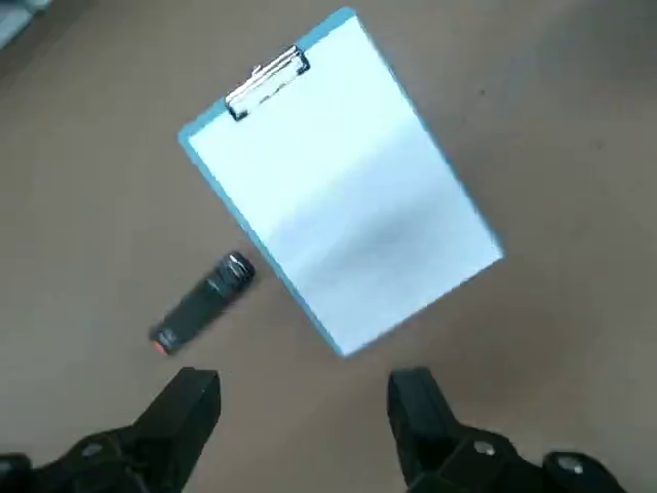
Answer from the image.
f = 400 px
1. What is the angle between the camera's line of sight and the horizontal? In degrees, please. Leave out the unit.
79
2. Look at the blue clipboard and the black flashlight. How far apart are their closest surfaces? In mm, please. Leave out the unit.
16
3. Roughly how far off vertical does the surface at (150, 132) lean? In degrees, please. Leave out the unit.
90
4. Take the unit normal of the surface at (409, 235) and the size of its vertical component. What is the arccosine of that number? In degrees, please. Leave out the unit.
0
